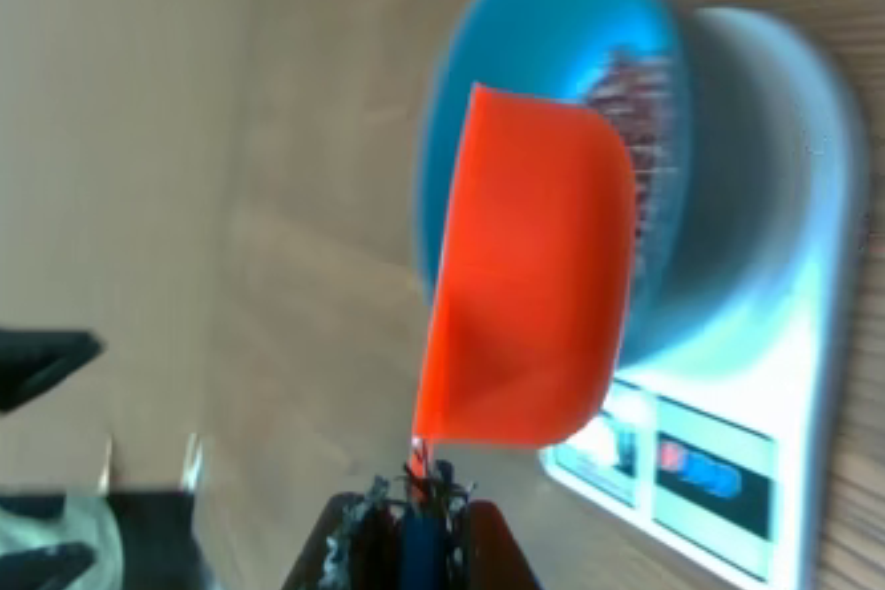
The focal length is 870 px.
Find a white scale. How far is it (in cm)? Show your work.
Location: (694, 458)
Edge pixels: (667, 543), (834, 69)
Apparent span = √((834 − 667)² + (543 − 69)²) = 503 px
True span ≈ 19.7 cm
Depth = focal length × true span / apparent span = 870 × 19.7 / 503 = 34.1 cm
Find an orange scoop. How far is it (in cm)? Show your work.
Location: (535, 269)
Edge pixels: (506, 444), (561, 103)
Apparent span = √((561 − 506)² + (444 − 103)²) = 345 px
True span ≈ 5.8 cm
Depth = focal length × true span / apparent span = 870 × 5.8 / 345 = 14.6 cm
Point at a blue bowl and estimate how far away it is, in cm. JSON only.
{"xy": [570, 6], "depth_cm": 35.3}
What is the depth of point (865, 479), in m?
0.297
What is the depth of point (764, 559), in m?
0.310
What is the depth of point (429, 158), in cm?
39.0
